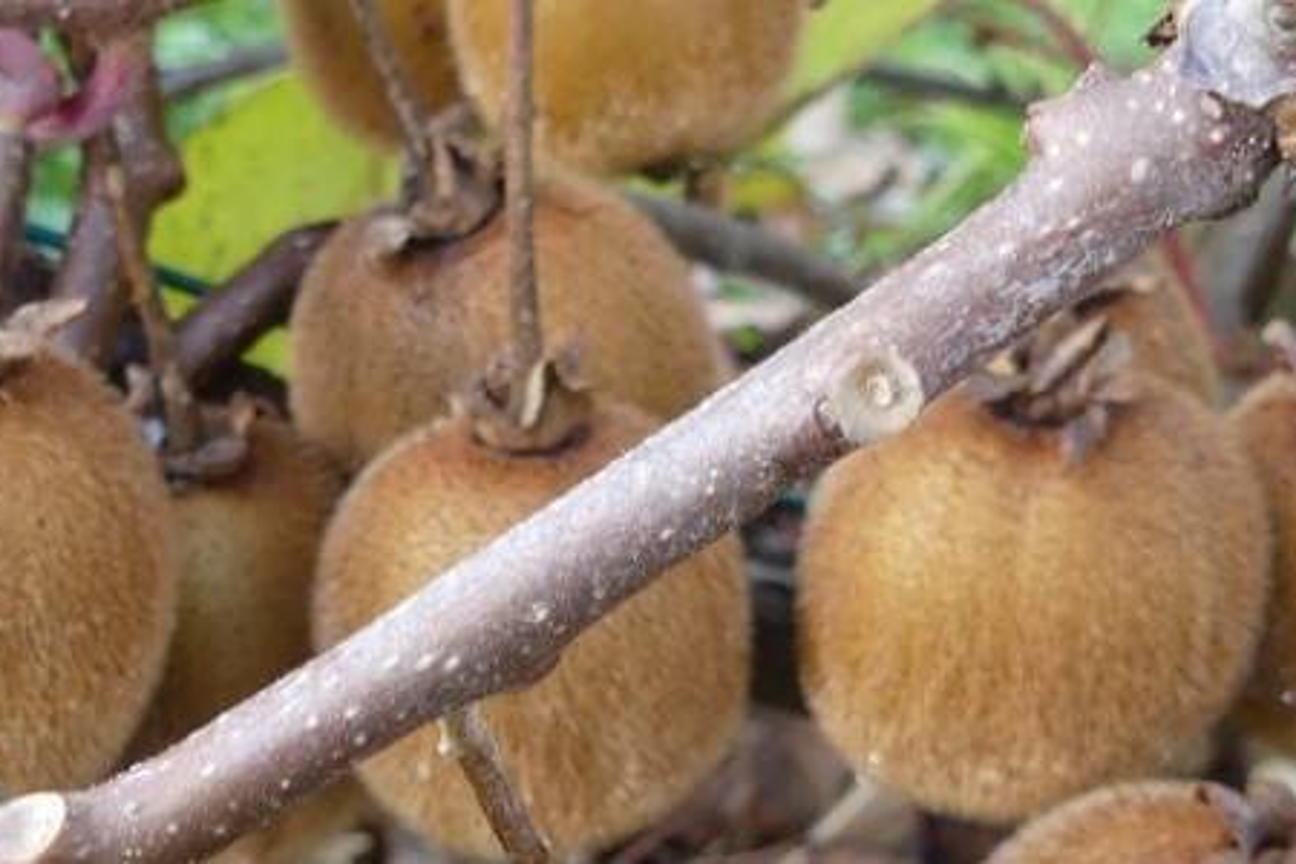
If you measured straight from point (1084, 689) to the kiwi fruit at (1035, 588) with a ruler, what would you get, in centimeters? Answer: 1.4 cm.
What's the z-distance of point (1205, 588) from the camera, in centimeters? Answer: 48.8 cm.
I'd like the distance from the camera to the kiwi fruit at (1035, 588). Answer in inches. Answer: 18.9 in.
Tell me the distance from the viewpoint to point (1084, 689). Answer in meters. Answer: 0.486 m.
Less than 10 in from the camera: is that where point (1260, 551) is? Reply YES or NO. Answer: NO.
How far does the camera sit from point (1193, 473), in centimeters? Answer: 49.1 cm.
